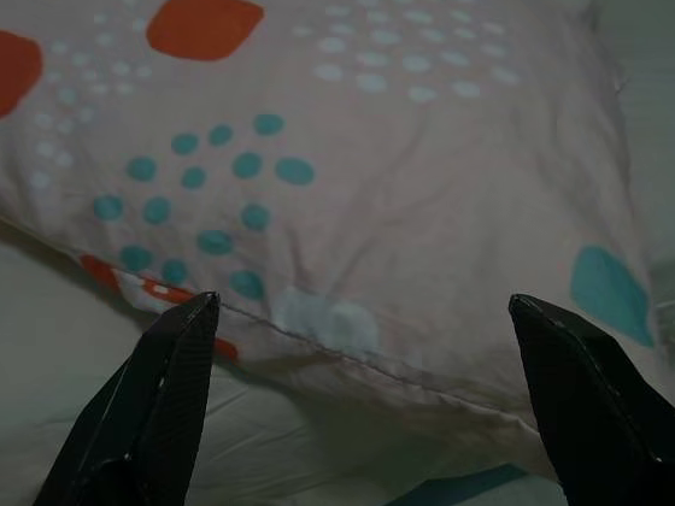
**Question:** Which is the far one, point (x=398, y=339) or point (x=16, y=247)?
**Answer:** point (x=16, y=247)

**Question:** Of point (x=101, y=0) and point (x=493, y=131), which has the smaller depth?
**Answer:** point (x=493, y=131)

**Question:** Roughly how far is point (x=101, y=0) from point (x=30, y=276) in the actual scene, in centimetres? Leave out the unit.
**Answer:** 17.0

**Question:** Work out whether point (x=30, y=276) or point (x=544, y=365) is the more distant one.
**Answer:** point (x=30, y=276)

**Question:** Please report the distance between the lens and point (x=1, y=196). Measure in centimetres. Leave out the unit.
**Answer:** 25.6

